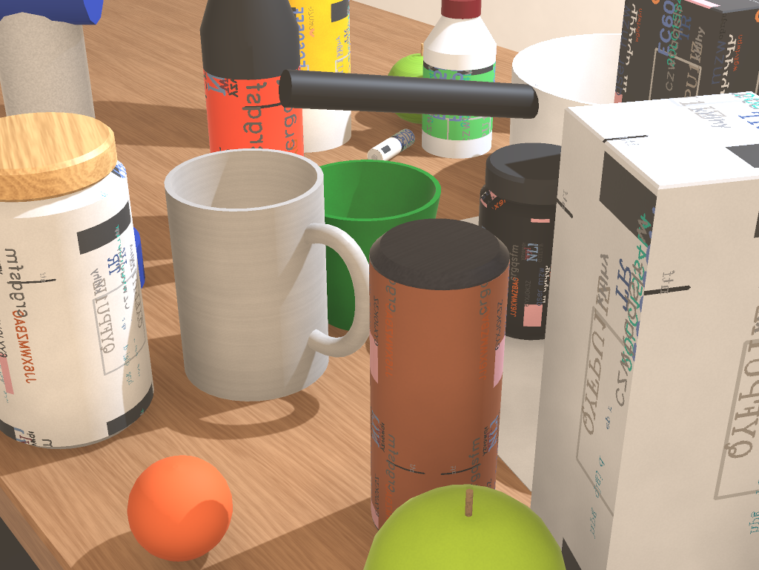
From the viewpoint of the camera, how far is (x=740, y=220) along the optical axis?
1.029ft

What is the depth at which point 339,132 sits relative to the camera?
0.84 meters

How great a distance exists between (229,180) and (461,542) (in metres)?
0.27

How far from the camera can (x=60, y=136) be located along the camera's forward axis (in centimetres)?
46.7

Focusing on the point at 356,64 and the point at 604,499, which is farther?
the point at 356,64

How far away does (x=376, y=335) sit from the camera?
40.4 cm

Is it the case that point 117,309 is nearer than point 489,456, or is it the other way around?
point 489,456

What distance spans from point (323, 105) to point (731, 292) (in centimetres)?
34.3

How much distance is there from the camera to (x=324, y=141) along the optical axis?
32.87 inches

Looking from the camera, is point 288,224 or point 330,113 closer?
point 288,224

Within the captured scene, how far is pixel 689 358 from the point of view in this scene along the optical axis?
33.4 cm

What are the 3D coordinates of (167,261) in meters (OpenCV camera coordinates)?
(-0.135, -0.015, 0.674)

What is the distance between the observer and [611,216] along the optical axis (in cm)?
33.4

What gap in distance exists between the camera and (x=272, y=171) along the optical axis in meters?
0.56

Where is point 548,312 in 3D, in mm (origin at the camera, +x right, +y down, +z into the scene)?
(63, 10, 399)

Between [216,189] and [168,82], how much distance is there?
0.46 meters

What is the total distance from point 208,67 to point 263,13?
1.93 inches
